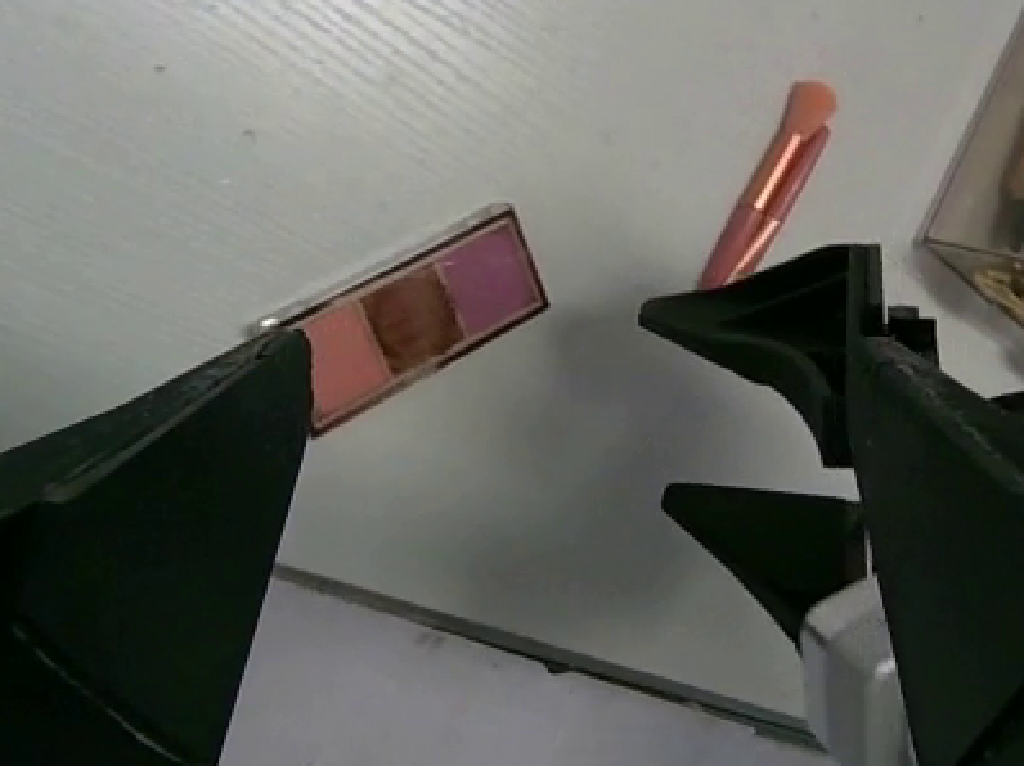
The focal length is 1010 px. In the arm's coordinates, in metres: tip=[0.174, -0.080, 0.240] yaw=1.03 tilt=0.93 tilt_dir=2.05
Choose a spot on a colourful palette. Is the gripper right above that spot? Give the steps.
Colourful palette: at (400, 322)
Spot straight below the gripper: (212, 215)
Offset right in the picture ~ 0.062 m
Offset up in the picture ~ -0.042 m
Picture right, in the arm's axes = (cos(yaw), sin(yaw)) = (cos(1.03), sin(1.03)) = (0.515, 0.857)
Picture up, in the arm's axes = (-sin(yaw), cos(yaw)) = (-0.857, 0.515)
Move = offset right * picture right + offset up * picture up = 0.062 * (0.515, 0.857) + (-0.042) * (-0.857, 0.515) = (0.068, 0.032) m
Target = tip + move = (0.174, -0.080) + (0.068, 0.032) = (0.242, -0.048) m
Distance to move = sqrt(0.068**2 + 0.032**2) = 0.075 m
Lined up (within 0.02 m)? 0.075 >= 0.02, so no
